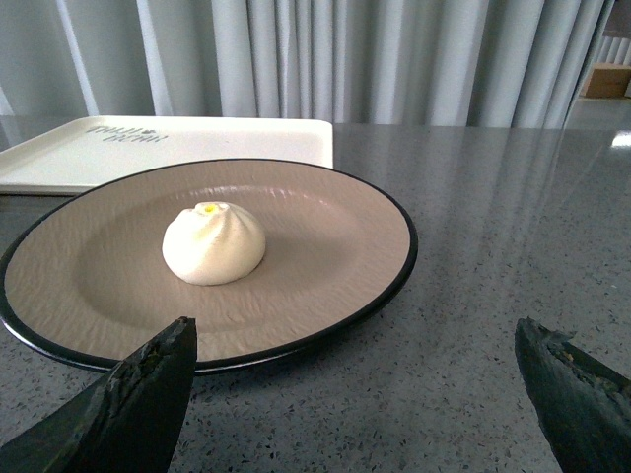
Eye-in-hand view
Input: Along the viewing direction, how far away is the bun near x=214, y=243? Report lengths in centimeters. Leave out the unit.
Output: 21.1
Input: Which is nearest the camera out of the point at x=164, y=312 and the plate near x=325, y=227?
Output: point at x=164, y=312
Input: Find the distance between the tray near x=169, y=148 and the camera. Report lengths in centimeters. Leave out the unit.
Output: 52.1
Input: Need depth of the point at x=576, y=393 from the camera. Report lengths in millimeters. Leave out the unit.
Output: 78
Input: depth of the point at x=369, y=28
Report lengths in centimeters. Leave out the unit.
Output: 59.0
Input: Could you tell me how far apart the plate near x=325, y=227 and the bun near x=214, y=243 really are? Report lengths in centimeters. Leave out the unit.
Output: 8.7
